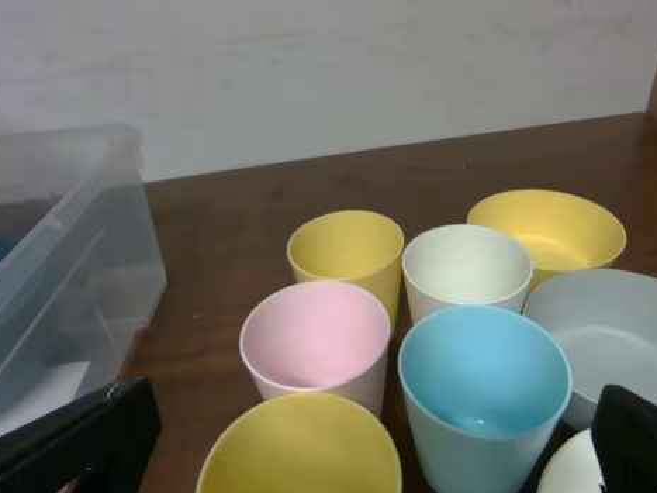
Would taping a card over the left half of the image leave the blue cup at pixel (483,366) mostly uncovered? yes
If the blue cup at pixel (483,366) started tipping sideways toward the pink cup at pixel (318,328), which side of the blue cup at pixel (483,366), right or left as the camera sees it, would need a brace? left
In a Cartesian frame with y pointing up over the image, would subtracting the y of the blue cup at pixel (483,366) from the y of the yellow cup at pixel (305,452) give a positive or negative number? negative
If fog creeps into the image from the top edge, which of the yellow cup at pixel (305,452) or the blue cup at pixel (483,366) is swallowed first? the blue cup
